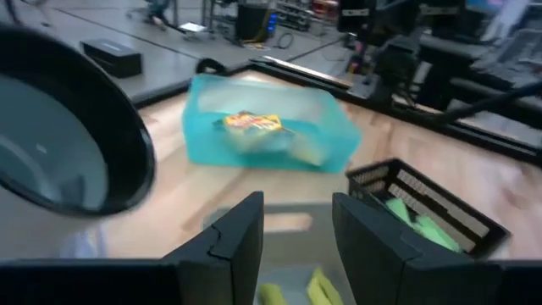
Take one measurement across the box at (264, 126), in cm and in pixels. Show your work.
Real span ≈ 24.4 cm
Endpoints: (183, 116), (360, 138)
Span in the image = sqrt((360 - 183)^2 + (138 - 116)^2) = 178 px
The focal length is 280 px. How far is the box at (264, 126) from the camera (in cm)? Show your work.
Depth = focal length * real span / span in the image = 280 * 24.4 / 178 = 38.4 cm
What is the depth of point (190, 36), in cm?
406.2
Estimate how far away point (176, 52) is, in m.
3.474
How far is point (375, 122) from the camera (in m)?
0.624
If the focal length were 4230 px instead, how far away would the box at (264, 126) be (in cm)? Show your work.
Depth = focal length * real span / span in the image = 4230 * 24.4 / 178 = 579.8 cm
